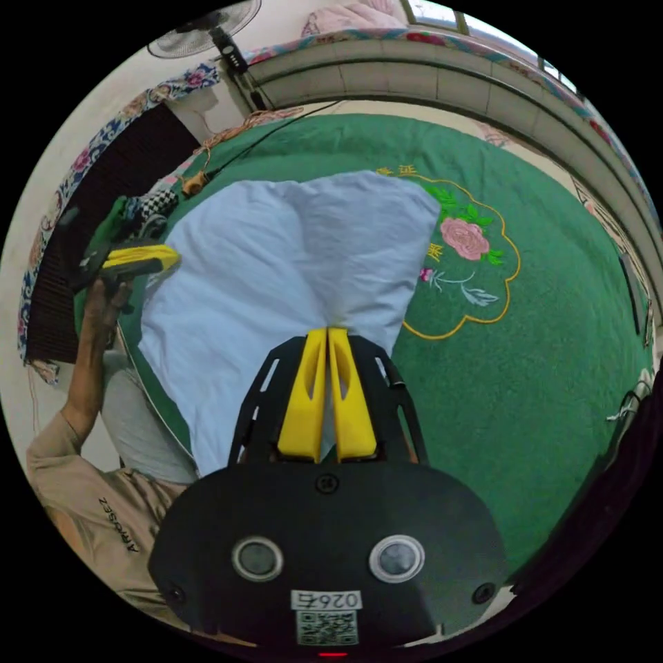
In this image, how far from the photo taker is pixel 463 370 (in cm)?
19.8

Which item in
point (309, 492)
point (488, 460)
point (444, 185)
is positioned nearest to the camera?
point (309, 492)

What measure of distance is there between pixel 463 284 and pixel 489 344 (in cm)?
8.5

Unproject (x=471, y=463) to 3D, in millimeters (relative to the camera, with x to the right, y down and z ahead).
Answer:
(168, 153, 170)

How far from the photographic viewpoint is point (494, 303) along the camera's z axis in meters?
0.199

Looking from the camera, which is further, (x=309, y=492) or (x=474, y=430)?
(x=474, y=430)

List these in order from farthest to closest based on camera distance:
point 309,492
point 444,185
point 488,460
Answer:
point 444,185 → point 488,460 → point 309,492

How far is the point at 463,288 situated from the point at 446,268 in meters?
0.035

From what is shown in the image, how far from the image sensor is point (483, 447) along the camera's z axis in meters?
0.171

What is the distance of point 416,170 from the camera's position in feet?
0.867

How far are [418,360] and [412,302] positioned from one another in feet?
0.233

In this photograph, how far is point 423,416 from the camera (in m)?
0.199

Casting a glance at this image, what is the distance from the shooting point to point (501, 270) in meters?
0.202

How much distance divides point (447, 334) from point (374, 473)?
21.1 centimetres

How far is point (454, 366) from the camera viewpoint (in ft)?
0.660

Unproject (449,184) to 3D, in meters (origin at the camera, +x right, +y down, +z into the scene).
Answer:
(0.206, -0.269, 0.244)

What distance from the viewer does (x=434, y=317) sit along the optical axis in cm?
21.8

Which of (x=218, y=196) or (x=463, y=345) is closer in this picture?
(x=463, y=345)

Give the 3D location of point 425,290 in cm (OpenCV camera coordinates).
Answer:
(11.8, -5.9, 22.7)

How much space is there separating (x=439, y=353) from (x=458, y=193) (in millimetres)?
281

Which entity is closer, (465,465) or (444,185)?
(465,465)

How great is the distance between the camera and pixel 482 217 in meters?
0.220

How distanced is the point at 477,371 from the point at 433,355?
6.0cm
